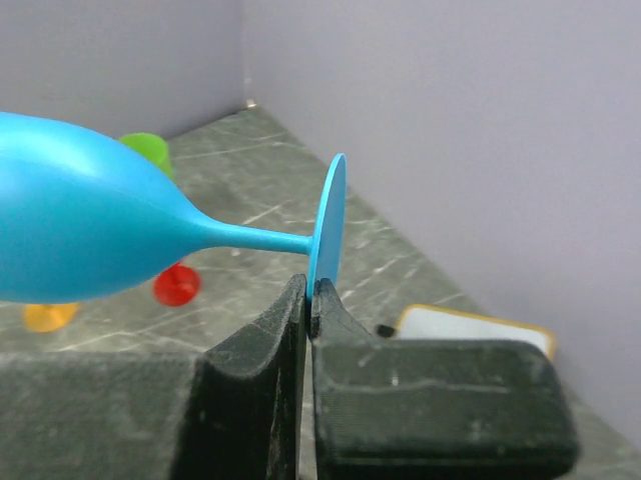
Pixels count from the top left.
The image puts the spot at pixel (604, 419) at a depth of 580 mm.
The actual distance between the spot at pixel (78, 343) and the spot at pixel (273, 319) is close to 600 mm.
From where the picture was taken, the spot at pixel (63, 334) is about 577 mm away.
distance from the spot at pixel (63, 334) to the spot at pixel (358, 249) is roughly 483 mm
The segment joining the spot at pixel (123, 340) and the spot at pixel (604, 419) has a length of 725 mm.
